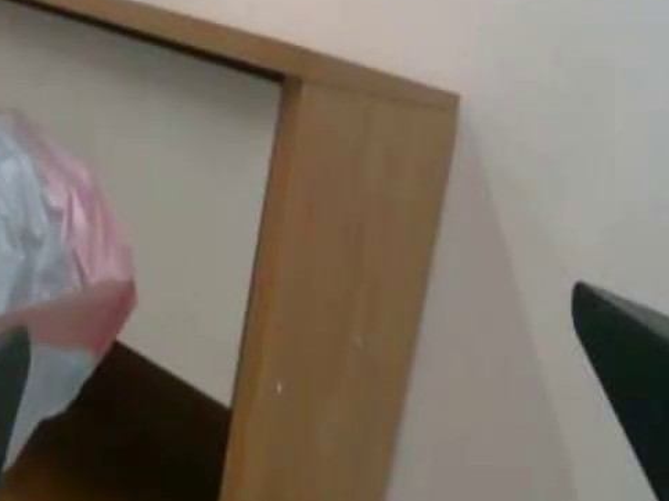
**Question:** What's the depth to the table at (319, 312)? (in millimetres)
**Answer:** Along the camera's viewing axis, the table at (319, 312) is 458mm out.

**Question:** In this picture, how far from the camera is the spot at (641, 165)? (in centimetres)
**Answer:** Along the camera's viewing axis, the spot at (641, 165) is 61.4cm out.

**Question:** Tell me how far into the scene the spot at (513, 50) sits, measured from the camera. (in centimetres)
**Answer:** Relative to the camera, the spot at (513, 50) sits at a depth of 64.7cm.

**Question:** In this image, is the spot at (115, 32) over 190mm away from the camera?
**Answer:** Yes.

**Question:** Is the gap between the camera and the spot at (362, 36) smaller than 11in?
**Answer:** No.

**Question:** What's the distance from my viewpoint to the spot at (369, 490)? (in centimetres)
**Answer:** The depth of the spot at (369, 490) is 67.7cm.

